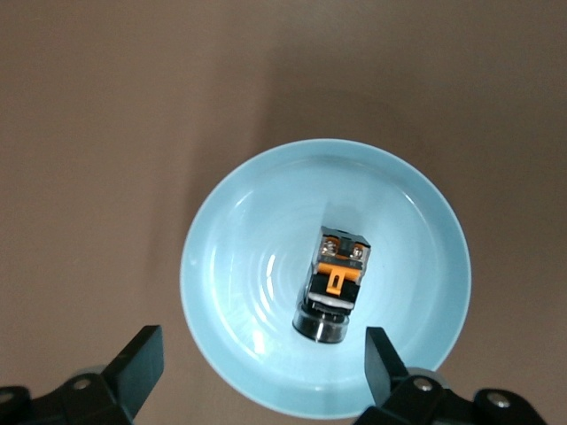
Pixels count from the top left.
### So how far away from us is the surface at column 267, row 369 in this picture? [cm] No need to be exact. Reply in plain English.
The image puts the surface at column 267, row 369 at a depth of 24 centimeters.

### How far away from the viewer does the surface at column 80, row 167 sit? [cm] No need to be exact. Reply in plain English.
The z-distance from the camera to the surface at column 80, row 167 is 24 centimeters.

### please estimate depth for the orange switch @ column 333, row 285
[cm] No need to be exact. Reply in plain English.
From where the picture was taken, the orange switch @ column 333, row 285 is about 20 centimeters away.

### For this image, determine the depth of the blue plate @ column 230, row 266. [cm] No need to be exact. Reply in plain English.
Seen from the camera, the blue plate @ column 230, row 266 lies at a depth of 23 centimeters.

### How far is the surface at column 43, row 355 from where the picture was taken? [cm] No need to be exact. Reply in plain English.
Seen from the camera, the surface at column 43, row 355 lies at a depth of 26 centimeters.

### The surface at column 311, row 163 and the surface at column 112, row 399: which of them is farther from the lens? Reply in plain English.
Of the surface at column 311, row 163 and the surface at column 112, row 399, the more distant from the viewpoint is the surface at column 311, row 163.

### So how far away from us is the surface at column 340, row 33 in this picture? [cm] No need to be exact. Reply in plain English.
As far as I can tell, the surface at column 340, row 33 is 22 centimeters from the camera.

### Compute the depth of the surface at column 61, row 179 in camera coordinates. [cm] No need to be exact. Reply in plain English.
Along the camera's viewing axis, the surface at column 61, row 179 is 24 centimeters out.

